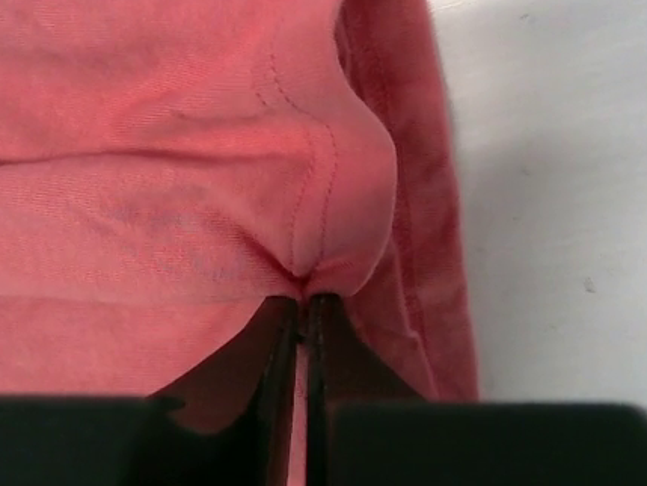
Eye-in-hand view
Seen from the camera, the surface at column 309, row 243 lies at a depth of 0.15 meters.
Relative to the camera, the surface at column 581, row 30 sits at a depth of 0.13 meters.
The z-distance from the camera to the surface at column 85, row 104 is 0.15 meters.
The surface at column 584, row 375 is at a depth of 0.16 meters.
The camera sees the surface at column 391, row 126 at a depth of 0.14 meters.
